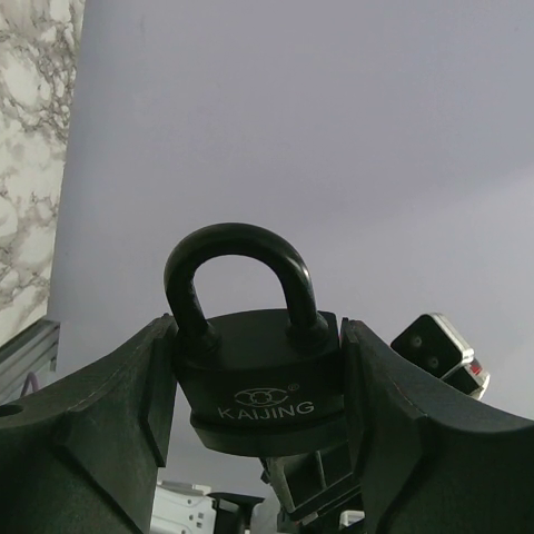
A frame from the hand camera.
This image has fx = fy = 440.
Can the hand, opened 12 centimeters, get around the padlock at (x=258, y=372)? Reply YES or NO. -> YES
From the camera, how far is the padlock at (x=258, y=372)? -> 12.4 centimeters
